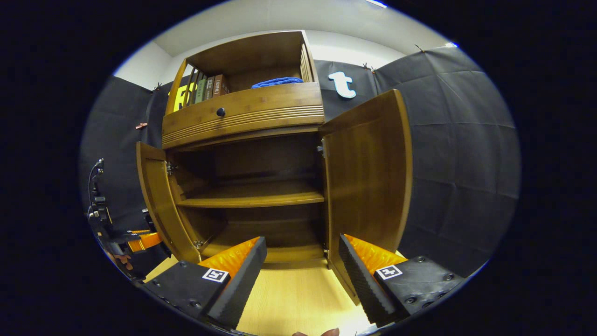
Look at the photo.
The estimated distance from the wooden shoe cabinet at (242, 117) to the dark knob at (220, 111) is 66 millimetres.
For the spot at pixel (412, 100) versus the wooden shoe cabinet at (242, 117), closer to the camera is the wooden shoe cabinet at (242, 117).
Comparing the dark knob at (220, 111) with the spot at pixel (414, 186), the object at greater depth is the spot at pixel (414, 186).
Of the spot at pixel (350, 188) and the spot at pixel (426, 187), the one farther from the camera is the spot at pixel (426, 187).
The camera sees the spot at pixel (200, 177) at a depth of 611 millimetres.
